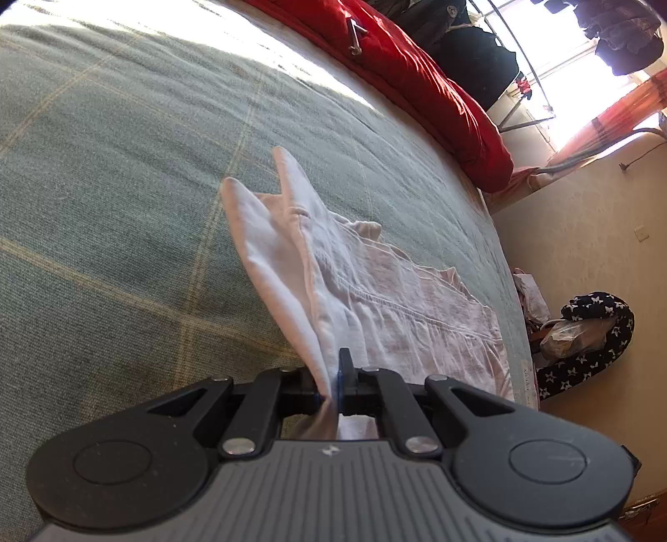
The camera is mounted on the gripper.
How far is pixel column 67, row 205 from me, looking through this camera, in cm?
about 11.9 cm

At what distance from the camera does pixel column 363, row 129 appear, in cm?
about 44.8 cm

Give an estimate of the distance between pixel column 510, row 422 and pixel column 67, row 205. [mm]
about 207 mm

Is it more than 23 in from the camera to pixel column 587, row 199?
yes

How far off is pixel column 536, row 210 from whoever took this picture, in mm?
about 1671 mm

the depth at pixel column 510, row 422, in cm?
about 6.3 cm

